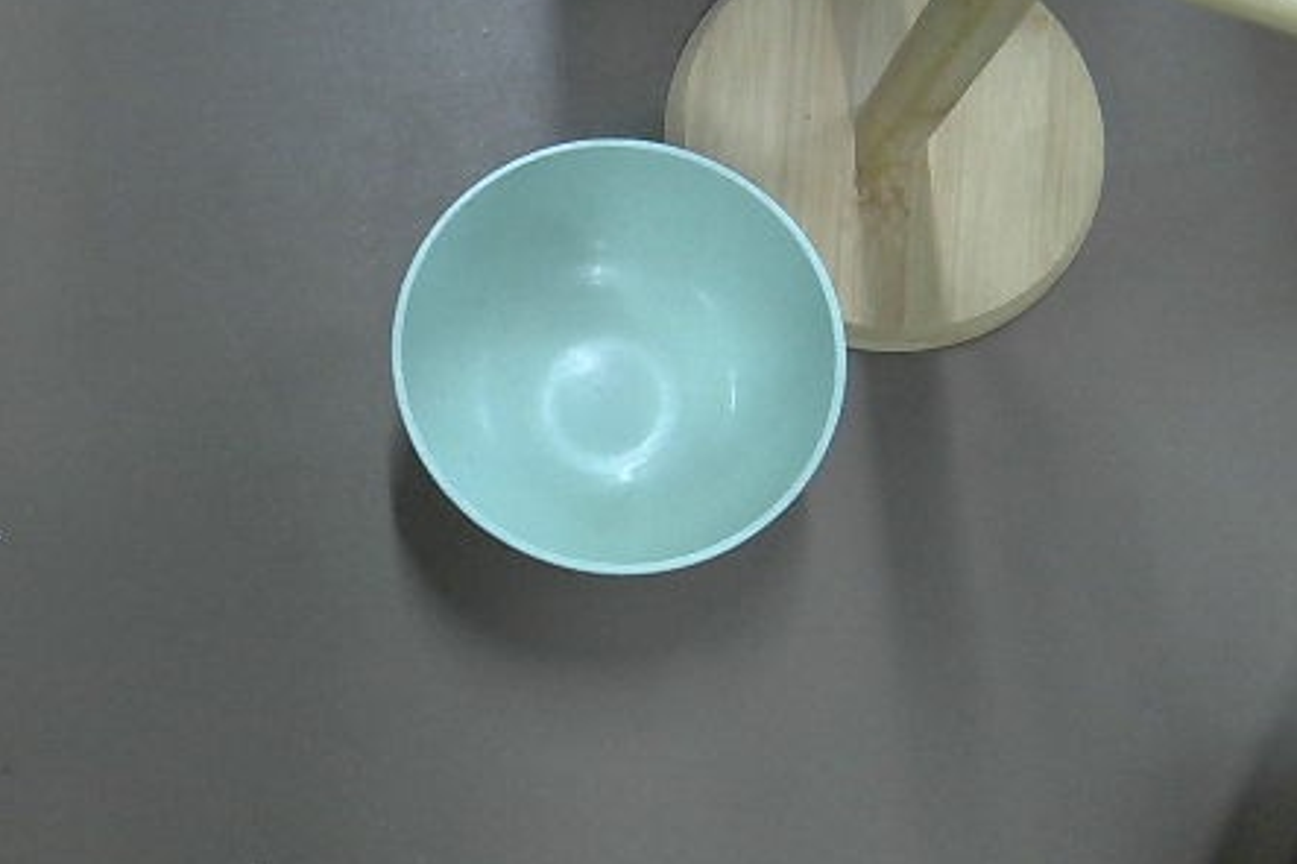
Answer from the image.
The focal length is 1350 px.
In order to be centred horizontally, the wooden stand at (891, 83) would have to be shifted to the left.
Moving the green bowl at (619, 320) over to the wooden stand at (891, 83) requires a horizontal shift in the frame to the right.
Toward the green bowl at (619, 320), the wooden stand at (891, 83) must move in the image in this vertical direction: down.
